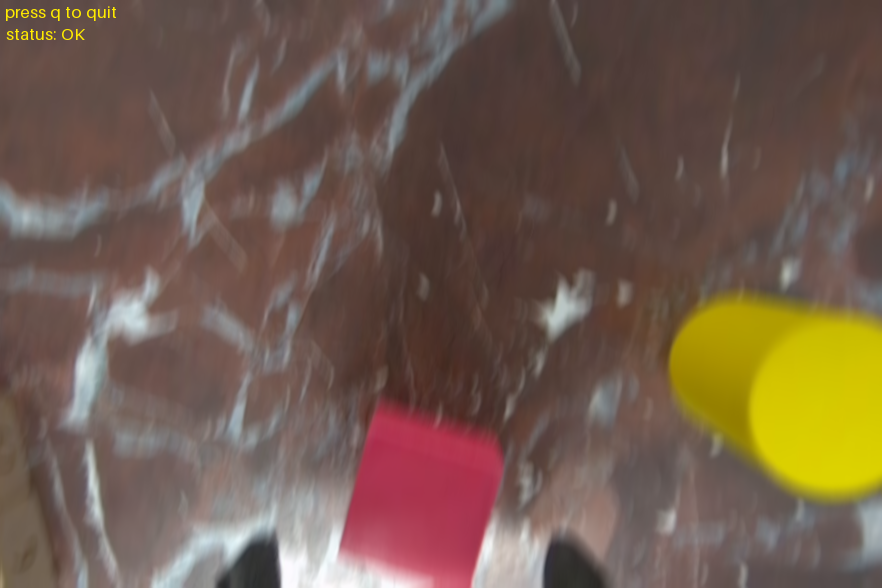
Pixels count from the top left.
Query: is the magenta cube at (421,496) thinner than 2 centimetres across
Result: no
